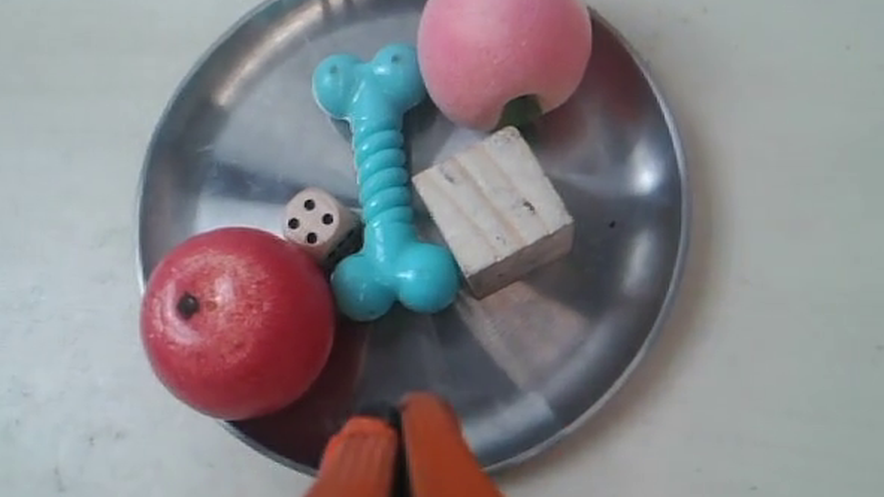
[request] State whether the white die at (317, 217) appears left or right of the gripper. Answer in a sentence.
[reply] Relative to the end effector, the white die at (317, 217) falls on the left.
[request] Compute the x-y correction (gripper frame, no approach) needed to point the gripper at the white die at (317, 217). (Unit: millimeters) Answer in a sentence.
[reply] To line the gripper up with the white die at (317, 217) in its own frame, it should move 36mm left and 26mm down.
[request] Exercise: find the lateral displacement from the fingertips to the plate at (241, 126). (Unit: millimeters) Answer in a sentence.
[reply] Seen from the wrist camera, the plate at (241, 126) is offset from the fingertips by 82mm left.
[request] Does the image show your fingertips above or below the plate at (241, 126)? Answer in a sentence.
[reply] The fingertips appear below the plate at (241, 126) in the image.
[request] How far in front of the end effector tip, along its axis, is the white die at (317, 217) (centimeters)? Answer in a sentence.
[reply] The remaining forward travel before the fingers are even with the white die at (317, 217) is 21.6cm.
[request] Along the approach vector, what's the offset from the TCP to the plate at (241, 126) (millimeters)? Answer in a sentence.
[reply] The gripper's remaining advance to be level with the plate at (241, 126) is 286mm.
